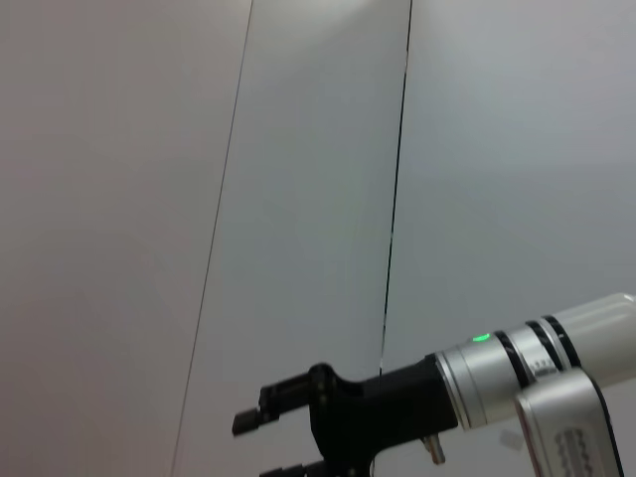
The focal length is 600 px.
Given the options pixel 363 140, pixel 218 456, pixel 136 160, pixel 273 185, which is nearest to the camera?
pixel 136 160

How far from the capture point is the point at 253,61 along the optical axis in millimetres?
739

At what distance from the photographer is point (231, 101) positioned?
69.9 centimetres

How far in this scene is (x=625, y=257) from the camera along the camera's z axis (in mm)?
841

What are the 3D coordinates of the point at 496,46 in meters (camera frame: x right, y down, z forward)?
(0.316, -0.334, 1.044)

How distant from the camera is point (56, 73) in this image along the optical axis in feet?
1.656

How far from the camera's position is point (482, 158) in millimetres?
989

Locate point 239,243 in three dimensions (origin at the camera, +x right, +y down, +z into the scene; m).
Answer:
(-0.082, 0.003, 0.696)

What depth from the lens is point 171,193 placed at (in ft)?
2.004

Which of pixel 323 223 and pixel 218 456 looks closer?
pixel 218 456

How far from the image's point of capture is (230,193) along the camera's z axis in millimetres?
688

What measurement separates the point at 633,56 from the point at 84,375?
890 millimetres

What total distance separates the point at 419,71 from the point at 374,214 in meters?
0.308

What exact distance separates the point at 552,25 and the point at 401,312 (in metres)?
0.535

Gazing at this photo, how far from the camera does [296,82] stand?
81.6cm

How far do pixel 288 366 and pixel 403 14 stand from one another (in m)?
0.707

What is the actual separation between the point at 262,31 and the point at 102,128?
29.5 centimetres

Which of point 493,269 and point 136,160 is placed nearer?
point 136,160

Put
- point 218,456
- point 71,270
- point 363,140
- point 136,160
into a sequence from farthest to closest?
point 363,140 > point 218,456 > point 136,160 > point 71,270

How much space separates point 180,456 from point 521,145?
2.266 feet

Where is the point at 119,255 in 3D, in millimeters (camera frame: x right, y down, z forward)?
(-174, 13, 552)

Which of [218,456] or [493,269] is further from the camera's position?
[493,269]

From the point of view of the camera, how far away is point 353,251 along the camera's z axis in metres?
0.912
